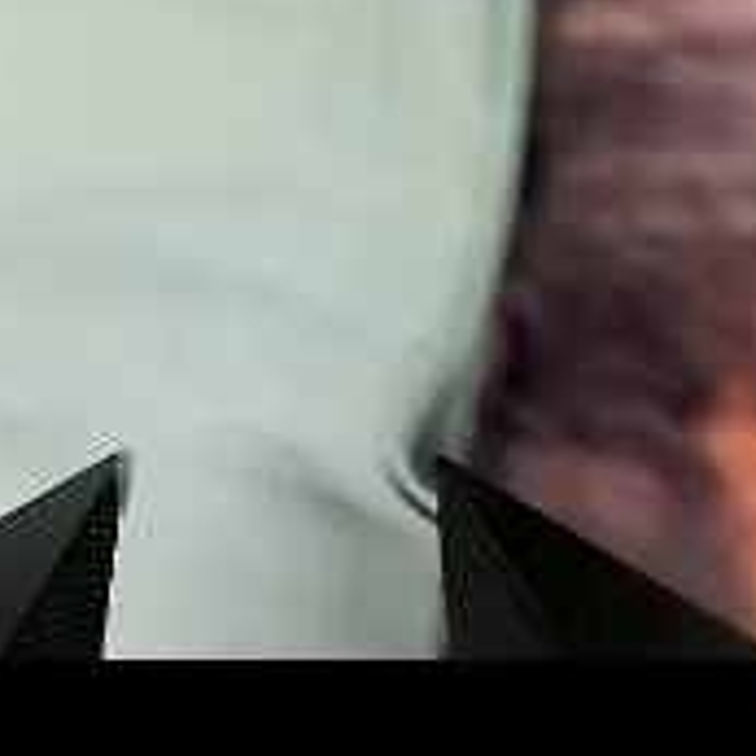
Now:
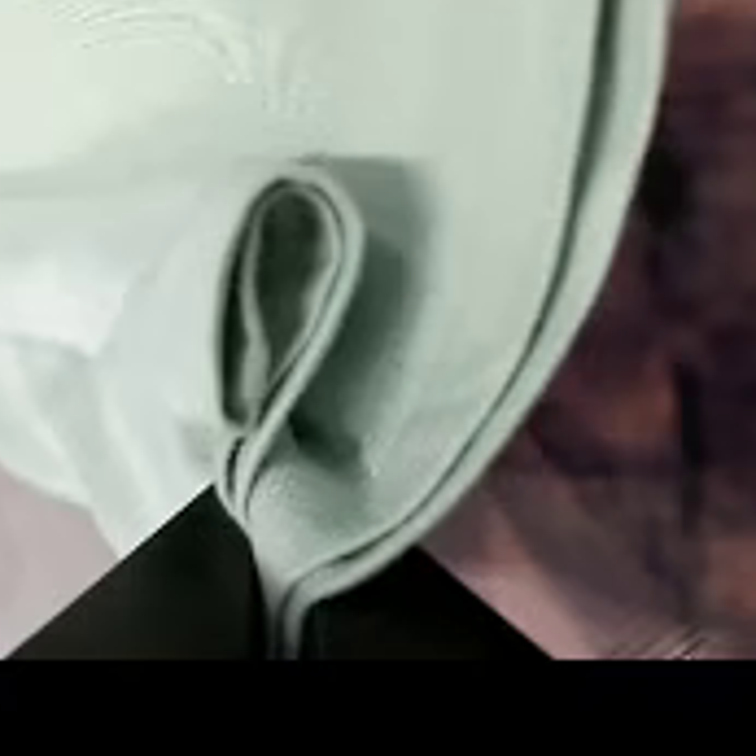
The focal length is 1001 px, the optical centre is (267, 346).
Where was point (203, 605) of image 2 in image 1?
on the gripper
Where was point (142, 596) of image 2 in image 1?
on the gripper
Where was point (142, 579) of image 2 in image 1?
on the gripper
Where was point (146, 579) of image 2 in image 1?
on the gripper
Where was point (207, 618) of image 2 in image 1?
on the gripper
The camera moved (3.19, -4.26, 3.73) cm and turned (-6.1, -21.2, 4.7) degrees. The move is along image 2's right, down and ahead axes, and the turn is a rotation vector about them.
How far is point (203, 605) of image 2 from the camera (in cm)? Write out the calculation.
Same point in image 1: it moves with the camera, so can't triangulate
Depth ≈ 13.2 cm
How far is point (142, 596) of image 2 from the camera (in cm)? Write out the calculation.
Same point in image 1: it moves with the camera, so can't triangulate
Depth ≈ 13.5 cm
